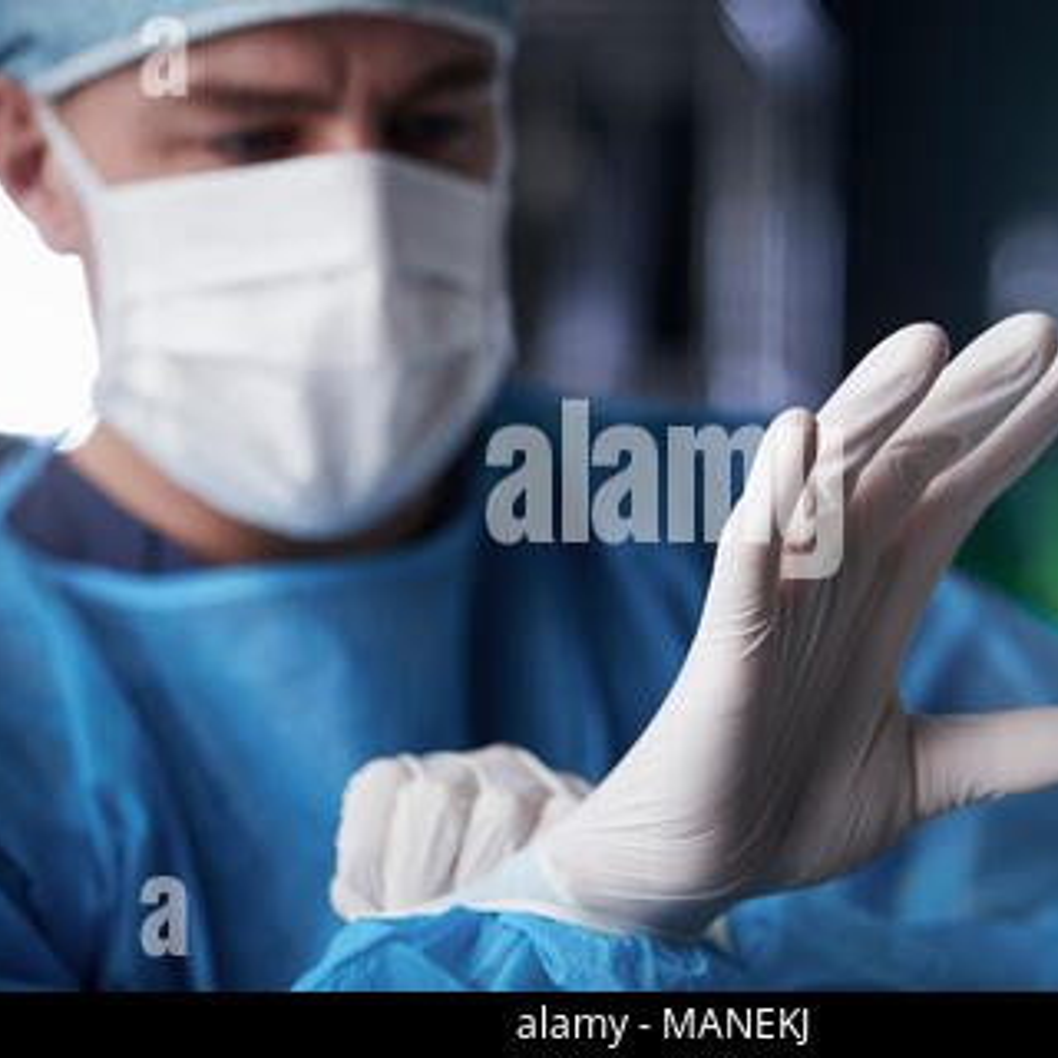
d(the white face mask at pixel (299, 328), the spot at (438, 686)) (inches) = 5
d(the spot at (4, 636), the white latex glove at pixel (824, 652)) (inches) = 11
d(the spot at (924, 553), the spot at (980, 14)) (inches) = 8
the spot at (980, 14) vs the white latex glove at pixel (824, 652) closest = white latex glove at pixel (824, 652)
the spot at (4, 636) z distance from camera (inches) = 32
the white face mask at pixel (299, 328) z distance from camera (inches) = 32
the spot at (438, 686) z-depth (inches) = 33
